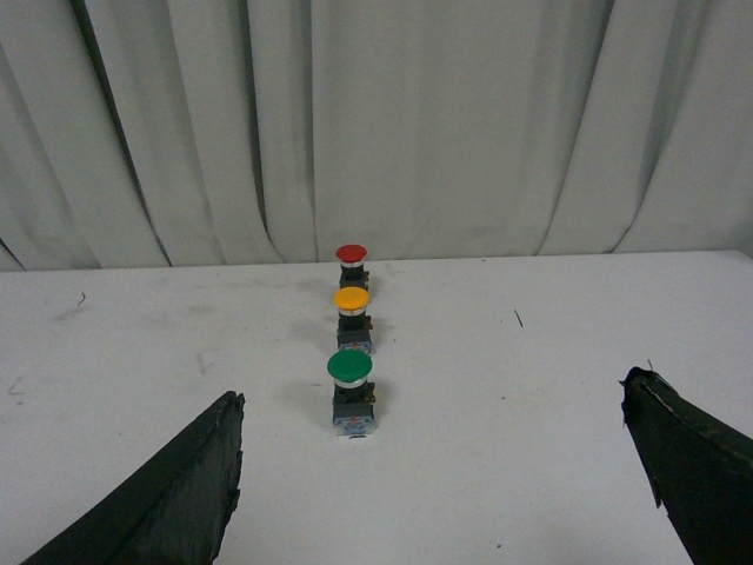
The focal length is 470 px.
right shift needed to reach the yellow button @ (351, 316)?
No
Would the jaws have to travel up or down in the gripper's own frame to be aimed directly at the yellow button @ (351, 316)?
Down
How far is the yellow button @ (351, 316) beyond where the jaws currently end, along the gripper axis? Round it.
0.33m
